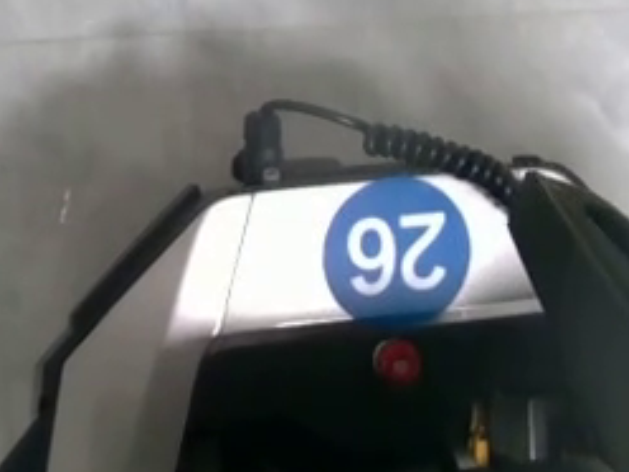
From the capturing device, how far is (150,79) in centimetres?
72.3

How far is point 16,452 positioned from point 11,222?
0.698 feet

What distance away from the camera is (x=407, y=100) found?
0.808 metres

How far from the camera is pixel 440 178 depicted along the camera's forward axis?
530mm

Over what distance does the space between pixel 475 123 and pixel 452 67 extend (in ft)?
0.193

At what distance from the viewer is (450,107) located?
32.47 inches

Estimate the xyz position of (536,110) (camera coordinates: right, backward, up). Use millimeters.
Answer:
(211, -855, 122)

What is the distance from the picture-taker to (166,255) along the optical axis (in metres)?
0.484

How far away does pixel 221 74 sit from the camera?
2.440 feet

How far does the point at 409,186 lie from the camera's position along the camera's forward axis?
1.712ft

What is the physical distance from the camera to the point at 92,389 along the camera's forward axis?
0.451m

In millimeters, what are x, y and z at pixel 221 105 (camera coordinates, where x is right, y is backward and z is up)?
(-83, -748, 118)

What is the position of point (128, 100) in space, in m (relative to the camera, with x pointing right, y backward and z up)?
(-0.164, -0.720, 0.121)

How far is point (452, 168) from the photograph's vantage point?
534 mm

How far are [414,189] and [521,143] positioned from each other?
36.3cm
